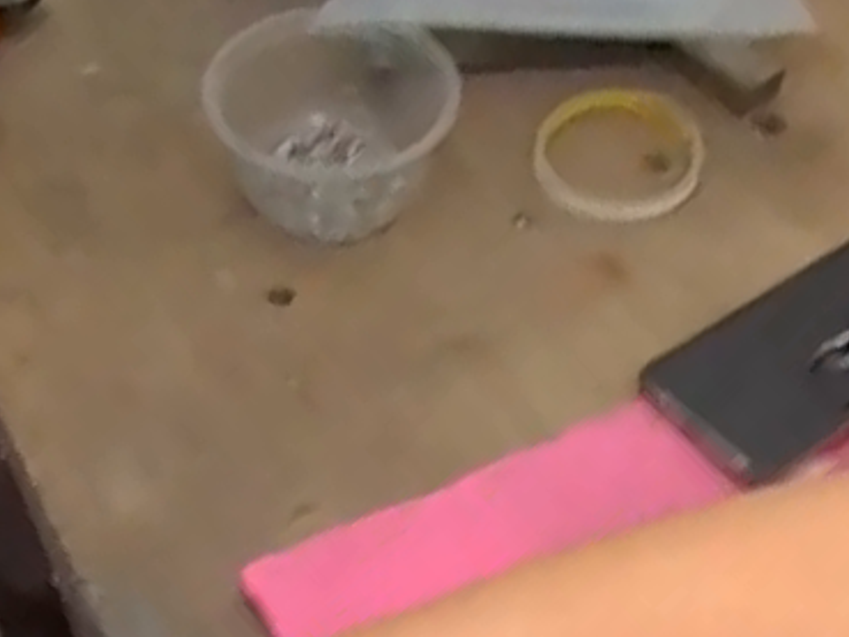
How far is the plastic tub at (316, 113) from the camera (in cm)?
65.3
